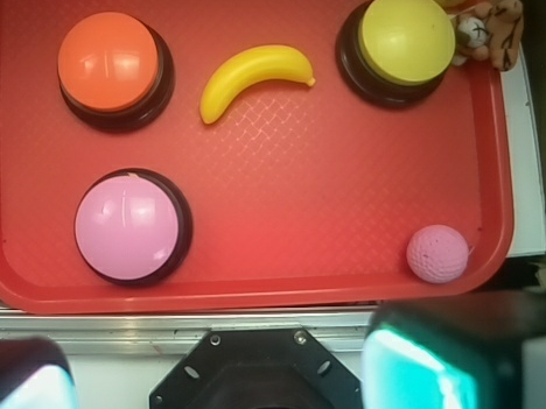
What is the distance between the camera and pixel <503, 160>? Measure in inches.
12.0
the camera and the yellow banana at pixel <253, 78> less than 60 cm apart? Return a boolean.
True
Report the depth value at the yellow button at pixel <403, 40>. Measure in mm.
276
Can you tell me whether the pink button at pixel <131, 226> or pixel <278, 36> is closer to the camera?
pink button at pixel <131, 226>
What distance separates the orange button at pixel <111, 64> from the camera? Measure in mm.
250
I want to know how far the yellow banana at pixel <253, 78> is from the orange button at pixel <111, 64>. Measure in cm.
10.1
